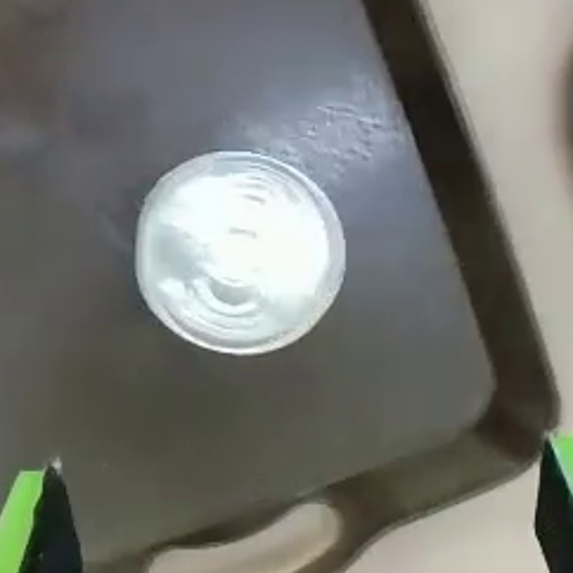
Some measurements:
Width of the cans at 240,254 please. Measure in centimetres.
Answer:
5.3 centimetres
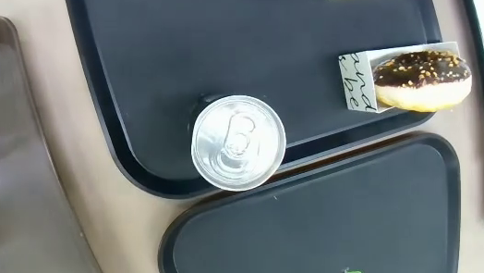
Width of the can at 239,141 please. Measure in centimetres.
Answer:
5.1 centimetres
